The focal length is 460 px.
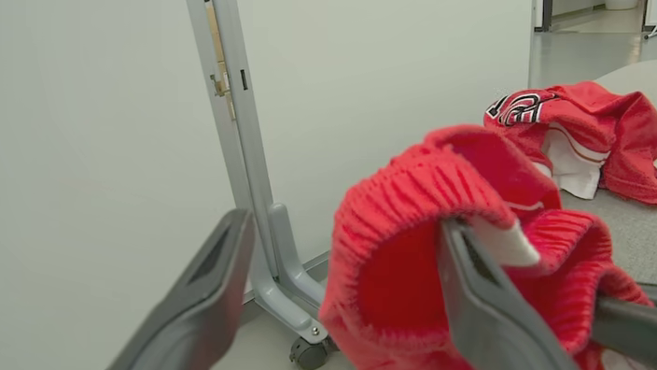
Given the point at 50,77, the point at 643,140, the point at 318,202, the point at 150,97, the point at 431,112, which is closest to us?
the point at 643,140

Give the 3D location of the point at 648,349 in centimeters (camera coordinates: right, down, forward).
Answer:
(10.1, 5.2, 14.0)

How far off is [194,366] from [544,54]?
141.36 inches

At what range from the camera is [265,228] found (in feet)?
2.849

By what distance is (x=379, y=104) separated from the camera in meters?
1.003

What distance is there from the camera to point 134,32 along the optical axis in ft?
2.188

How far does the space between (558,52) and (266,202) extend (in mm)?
3104

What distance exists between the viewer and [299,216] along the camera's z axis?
0.932 metres

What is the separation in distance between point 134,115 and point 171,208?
162 mm

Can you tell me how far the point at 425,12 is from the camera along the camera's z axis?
40.38 inches

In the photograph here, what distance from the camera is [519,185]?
0.478ft

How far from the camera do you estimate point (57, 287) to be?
668 millimetres

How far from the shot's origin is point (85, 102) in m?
0.643

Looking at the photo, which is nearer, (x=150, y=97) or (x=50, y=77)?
(x=50, y=77)

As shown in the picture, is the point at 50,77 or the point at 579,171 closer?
the point at 579,171

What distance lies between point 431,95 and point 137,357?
1.097 m

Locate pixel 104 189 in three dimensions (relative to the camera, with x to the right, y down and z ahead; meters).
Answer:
(-0.336, 0.006, 0.685)

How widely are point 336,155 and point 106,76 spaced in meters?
0.460

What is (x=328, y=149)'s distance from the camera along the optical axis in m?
0.938

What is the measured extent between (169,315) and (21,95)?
25.76 inches

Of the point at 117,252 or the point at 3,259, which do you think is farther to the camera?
the point at 117,252

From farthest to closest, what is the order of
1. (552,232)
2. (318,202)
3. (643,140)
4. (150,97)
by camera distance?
(318,202)
(150,97)
(643,140)
(552,232)

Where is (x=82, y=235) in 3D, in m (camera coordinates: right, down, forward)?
(-0.366, 0.076, 0.678)
